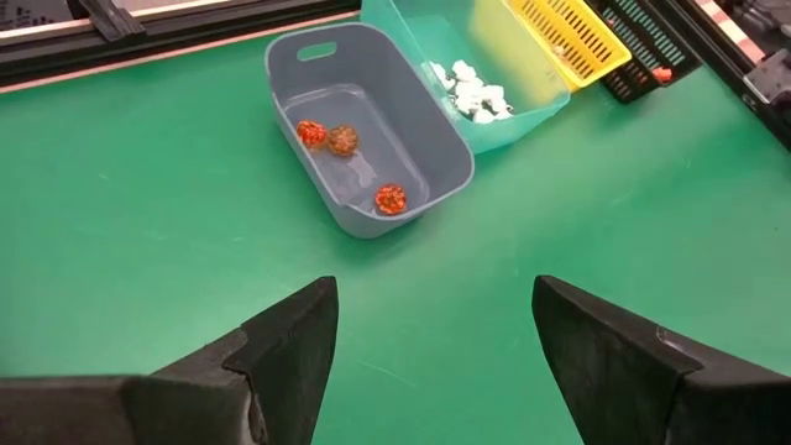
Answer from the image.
Operator: Would a 0.8 m advance of the TCP along its approach vector fall short of the teal bin located at (x=443, y=31)?
Robot: No
Operator: how much sideways and how much vertical for the gripper to target the grey-blue plastic bin located at (x=344, y=80)
(in metres) Use signs: + is right and down.
Robot: [-0.058, -0.056]
Operator: Quick check: fingertips to the grey-blue plastic bin located at (x=344, y=80), along the approach axis, how far (metres)?
Robot: 0.265
Operator: To line the hand up with the teal bin located at (x=443, y=31), how far left or right, and how far up or down (metres)? Use signs: + is right and down.
Robot: [0.036, -0.106]
